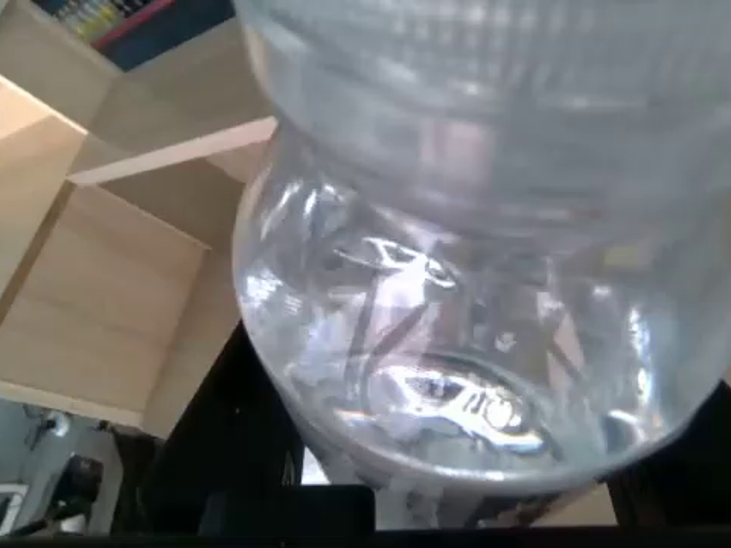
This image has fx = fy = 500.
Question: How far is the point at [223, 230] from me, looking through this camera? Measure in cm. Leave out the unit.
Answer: 94

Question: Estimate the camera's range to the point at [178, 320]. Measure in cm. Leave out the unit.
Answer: 90

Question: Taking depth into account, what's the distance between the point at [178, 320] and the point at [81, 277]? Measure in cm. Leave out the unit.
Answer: 17

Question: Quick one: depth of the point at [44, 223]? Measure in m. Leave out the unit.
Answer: 0.75

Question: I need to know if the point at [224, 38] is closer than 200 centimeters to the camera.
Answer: yes

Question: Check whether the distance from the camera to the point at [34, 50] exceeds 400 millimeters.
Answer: yes

